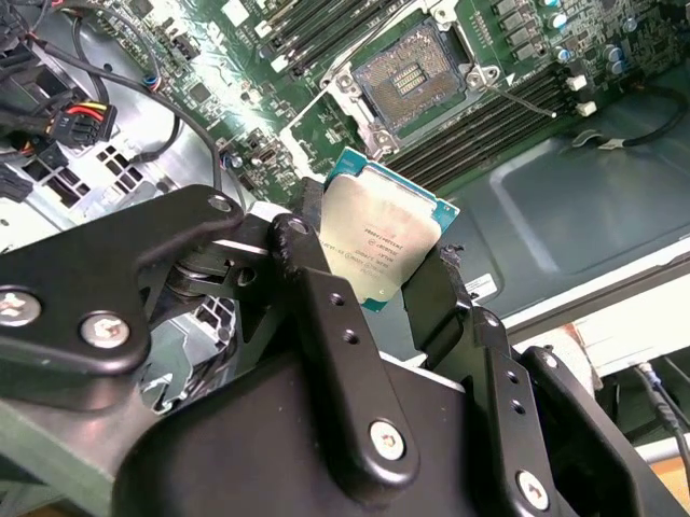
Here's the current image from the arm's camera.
Q1. Can you estimate how far the point at (368, 246) is from the cpu @ (383, 241)? [inches] Digits only.
A1. 0.2

Q2. When you look at this picture and think about how far things are from the camera, which would you say is nearer, the point at (364, 73) or the point at (368, 246)?
A2. point at (368, 246)

Q3. Need depth of the cpu @ (383, 241) from the camera. [inches] Digits only.
A3. 5.8

